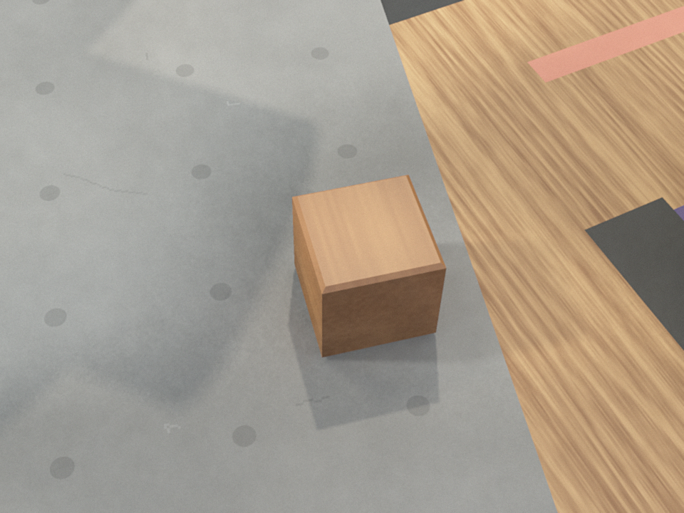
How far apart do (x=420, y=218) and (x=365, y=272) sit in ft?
0.08

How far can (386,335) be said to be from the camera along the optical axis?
0.984 ft

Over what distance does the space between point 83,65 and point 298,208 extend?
0.13 metres

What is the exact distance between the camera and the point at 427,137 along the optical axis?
14.00 inches

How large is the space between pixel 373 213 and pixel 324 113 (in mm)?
82

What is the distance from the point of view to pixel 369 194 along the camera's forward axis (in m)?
0.29

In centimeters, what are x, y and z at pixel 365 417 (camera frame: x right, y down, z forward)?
(0.6, 4.5, 29.0)

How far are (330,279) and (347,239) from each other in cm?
1.5

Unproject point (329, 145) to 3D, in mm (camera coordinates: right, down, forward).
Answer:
(-4, -38, 353)

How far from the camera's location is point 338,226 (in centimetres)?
28.7

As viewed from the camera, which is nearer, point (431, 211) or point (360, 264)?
point (360, 264)

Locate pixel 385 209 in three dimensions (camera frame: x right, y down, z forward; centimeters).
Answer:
(1.2, -1.3, 29.1)

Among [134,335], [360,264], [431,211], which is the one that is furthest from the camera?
[431,211]

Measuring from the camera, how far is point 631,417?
0.958 feet

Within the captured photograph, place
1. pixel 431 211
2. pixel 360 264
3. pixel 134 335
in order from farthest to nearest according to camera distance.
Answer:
1. pixel 431 211
2. pixel 134 335
3. pixel 360 264

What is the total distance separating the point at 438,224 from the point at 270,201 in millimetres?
55

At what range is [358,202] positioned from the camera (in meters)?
0.29

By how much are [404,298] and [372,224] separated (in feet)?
0.07

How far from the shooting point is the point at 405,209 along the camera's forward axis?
0.29m

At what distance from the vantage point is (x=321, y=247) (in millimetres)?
282

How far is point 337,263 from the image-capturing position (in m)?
0.28

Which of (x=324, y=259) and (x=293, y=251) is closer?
(x=324, y=259)

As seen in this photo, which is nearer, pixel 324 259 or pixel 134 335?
pixel 324 259
